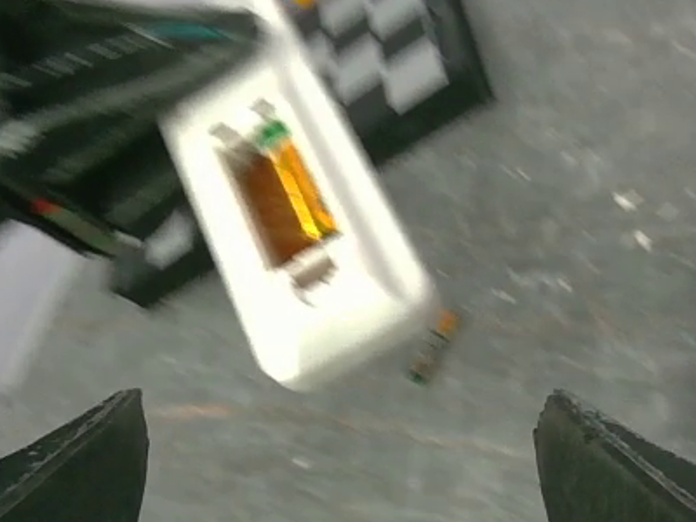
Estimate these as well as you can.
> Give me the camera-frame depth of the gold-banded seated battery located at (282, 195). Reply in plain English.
20.8 cm from the camera.
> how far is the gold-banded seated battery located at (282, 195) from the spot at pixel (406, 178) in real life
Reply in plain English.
I get 28.0 cm.
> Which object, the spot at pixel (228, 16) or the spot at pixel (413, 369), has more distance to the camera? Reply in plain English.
I think the spot at pixel (413, 369).
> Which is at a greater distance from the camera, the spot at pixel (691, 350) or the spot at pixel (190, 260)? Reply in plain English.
My answer is the spot at pixel (190, 260).
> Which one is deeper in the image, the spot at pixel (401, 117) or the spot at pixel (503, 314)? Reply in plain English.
I think the spot at pixel (401, 117).
